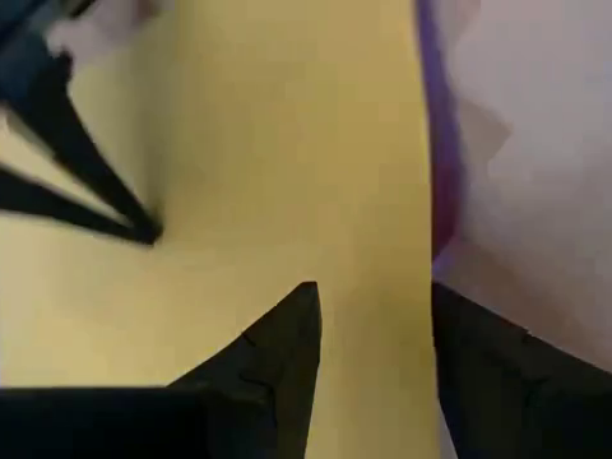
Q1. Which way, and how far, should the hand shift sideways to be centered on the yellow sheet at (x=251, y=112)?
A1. 4.5 cm to the left

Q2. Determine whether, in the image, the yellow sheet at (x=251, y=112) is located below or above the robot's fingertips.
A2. above

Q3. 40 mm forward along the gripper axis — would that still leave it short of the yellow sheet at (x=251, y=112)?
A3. yes

